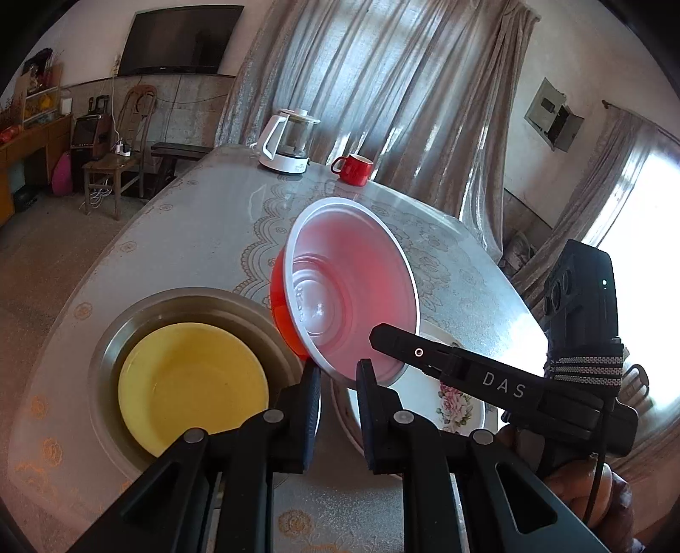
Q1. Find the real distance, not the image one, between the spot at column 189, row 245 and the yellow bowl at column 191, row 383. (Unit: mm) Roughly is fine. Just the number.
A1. 213

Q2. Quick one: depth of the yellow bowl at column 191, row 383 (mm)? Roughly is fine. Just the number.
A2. 182

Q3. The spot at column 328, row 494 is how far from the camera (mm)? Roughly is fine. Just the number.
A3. 170

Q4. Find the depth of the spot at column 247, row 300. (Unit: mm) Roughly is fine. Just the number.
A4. 220

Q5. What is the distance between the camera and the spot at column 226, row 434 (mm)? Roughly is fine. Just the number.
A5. 71

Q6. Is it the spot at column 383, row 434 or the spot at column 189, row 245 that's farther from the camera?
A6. spot at column 189, row 245

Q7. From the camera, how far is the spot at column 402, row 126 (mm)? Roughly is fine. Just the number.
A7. 1543

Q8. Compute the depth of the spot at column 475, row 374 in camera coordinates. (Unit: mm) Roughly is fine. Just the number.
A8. 104

